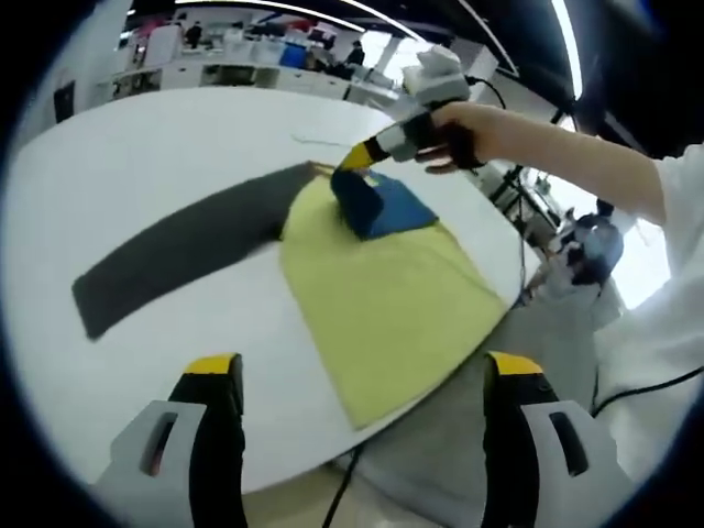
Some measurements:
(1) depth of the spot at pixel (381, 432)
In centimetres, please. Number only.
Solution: 19.0
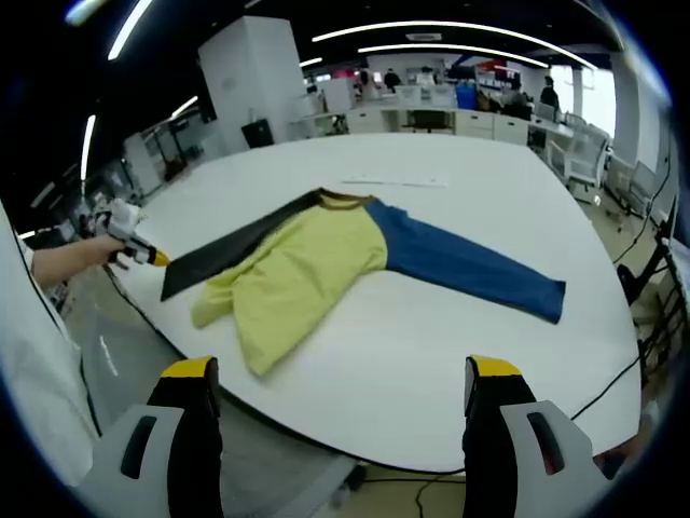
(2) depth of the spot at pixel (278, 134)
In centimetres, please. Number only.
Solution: 260.6
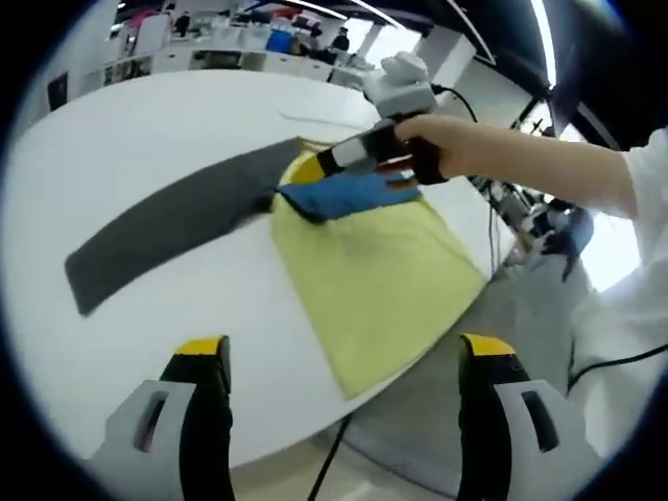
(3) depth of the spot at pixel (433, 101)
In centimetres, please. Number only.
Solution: 18.2
